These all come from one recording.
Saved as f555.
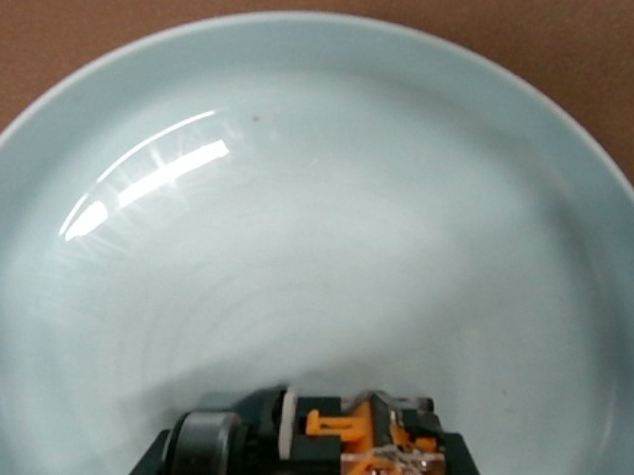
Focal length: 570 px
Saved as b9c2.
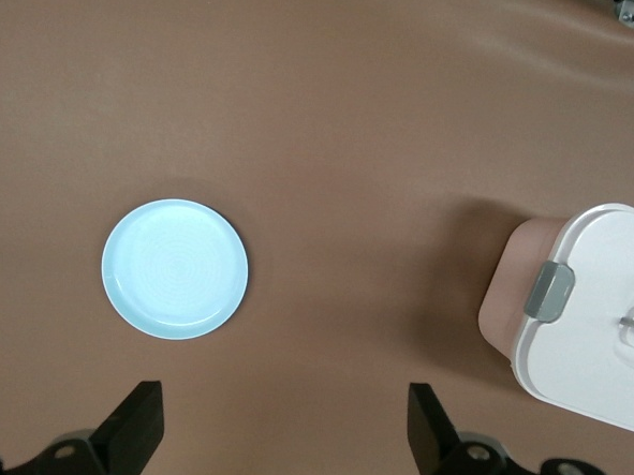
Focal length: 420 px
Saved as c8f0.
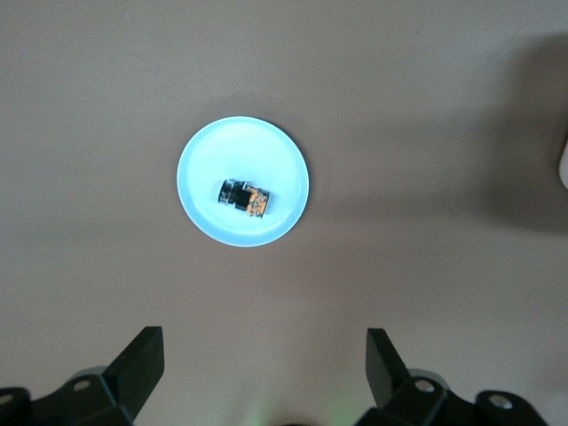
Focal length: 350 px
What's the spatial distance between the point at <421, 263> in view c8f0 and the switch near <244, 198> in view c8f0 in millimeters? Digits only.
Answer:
284
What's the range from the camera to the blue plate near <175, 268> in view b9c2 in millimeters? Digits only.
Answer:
549
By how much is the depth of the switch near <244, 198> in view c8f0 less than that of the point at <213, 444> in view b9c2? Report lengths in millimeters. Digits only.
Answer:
112
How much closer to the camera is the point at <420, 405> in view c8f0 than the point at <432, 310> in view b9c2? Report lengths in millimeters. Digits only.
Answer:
507
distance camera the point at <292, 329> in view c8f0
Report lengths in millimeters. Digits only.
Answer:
575
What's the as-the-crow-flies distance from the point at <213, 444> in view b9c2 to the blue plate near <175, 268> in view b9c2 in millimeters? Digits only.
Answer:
263
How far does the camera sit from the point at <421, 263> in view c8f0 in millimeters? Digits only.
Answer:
523
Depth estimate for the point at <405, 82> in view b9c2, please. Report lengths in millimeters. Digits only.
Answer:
562
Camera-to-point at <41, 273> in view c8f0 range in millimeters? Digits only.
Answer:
571
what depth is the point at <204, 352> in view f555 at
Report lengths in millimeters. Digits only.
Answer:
150
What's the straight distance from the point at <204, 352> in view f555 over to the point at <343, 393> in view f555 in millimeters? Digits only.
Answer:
39
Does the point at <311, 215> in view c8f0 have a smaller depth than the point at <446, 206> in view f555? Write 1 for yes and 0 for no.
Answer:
0
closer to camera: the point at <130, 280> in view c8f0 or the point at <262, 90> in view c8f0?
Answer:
point at <262, 90> in view c8f0
